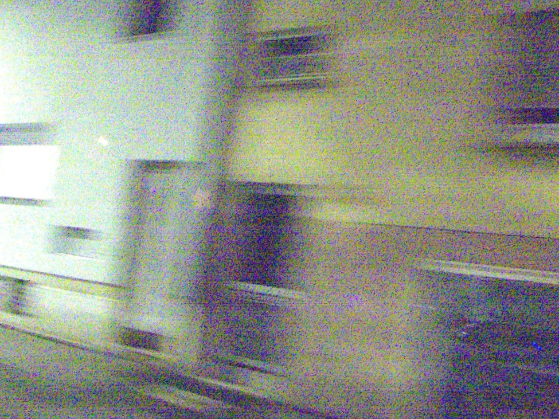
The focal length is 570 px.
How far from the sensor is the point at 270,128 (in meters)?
6.54

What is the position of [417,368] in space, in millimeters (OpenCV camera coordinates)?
(1291, 1438, 5277)

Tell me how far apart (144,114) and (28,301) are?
3509 millimetres

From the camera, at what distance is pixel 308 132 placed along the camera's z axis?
6294 millimetres

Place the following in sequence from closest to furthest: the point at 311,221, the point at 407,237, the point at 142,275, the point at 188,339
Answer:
the point at 407,237 → the point at 311,221 → the point at 188,339 → the point at 142,275

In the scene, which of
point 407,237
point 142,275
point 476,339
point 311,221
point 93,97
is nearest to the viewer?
point 476,339

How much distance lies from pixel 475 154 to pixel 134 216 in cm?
417

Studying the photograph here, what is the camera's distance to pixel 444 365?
517cm

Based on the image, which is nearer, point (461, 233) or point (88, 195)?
point (461, 233)

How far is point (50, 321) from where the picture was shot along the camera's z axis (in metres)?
7.67

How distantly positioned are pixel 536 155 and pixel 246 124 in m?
3.07

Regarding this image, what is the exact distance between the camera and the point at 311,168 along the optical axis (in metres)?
6.20

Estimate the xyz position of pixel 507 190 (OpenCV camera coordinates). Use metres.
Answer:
(2.06, -0.16, 5.26)

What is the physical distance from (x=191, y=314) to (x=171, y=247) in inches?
38.3

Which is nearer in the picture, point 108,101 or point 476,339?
point 476,339

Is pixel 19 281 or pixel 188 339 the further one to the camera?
pixel 19 281

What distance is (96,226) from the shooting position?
7.38 meters

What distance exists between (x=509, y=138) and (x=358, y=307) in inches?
81.2

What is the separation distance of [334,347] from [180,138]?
3.07 m

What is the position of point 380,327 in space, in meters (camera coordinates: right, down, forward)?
(0.98, 1.10, 5.47)

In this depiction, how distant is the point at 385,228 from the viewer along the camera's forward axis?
562cm

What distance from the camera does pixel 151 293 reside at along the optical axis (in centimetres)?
721

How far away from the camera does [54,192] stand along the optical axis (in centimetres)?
788
